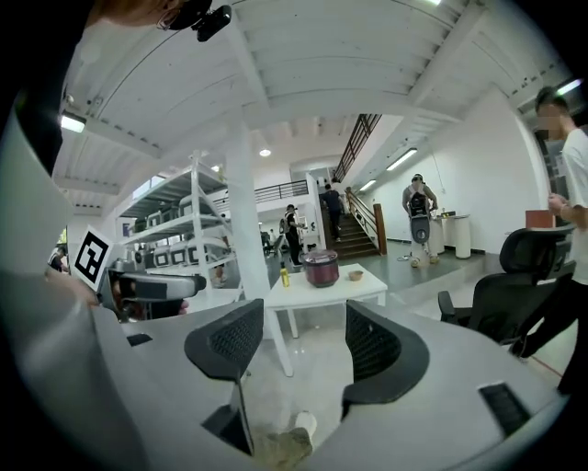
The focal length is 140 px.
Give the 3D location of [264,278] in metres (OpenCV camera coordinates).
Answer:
(-0.427, 0.502, 1.518)

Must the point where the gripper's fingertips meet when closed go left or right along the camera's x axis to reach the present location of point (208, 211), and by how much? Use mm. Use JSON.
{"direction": "left", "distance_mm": 878}

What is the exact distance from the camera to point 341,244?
385.7 centimetres

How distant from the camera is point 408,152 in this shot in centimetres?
228.4

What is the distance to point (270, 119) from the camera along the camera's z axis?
1453 millimetres

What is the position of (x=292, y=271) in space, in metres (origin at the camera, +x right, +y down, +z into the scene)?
(-0.212, 0.902, 3.272)

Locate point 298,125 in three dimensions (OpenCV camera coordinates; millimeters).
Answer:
(-169, -5465, 5926)

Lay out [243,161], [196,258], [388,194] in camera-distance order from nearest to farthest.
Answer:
1. [196,258]
2. [243,161]
3. [388,194]

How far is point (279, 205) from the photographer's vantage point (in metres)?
7.13

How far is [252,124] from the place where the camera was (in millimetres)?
1470

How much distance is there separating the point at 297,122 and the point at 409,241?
6.97 m

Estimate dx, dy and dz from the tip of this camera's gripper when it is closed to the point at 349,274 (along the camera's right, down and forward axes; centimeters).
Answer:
(36.6, 24.7, 87.7)

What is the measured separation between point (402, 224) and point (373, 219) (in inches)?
47.99

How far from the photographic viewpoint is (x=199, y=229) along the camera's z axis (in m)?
0.94

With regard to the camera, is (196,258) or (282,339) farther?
(196,258)

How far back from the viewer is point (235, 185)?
135.6 cm

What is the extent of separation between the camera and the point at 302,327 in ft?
4.95

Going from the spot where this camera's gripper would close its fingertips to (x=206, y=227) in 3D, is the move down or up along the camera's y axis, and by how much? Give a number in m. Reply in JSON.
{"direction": "up", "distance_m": 0.139}

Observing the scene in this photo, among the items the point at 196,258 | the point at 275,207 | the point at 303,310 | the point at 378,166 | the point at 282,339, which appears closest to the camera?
the point at 282,339

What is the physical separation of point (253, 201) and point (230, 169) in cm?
44.6

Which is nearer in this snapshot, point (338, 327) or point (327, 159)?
point (338, 327)

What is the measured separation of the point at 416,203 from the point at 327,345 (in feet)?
8.18

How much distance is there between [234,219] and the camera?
136.0cm

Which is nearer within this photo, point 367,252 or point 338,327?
point 338,327

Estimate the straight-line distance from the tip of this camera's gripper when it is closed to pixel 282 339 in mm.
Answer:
1073

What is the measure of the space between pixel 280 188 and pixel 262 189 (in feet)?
3.35

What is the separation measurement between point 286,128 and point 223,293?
24.842ft
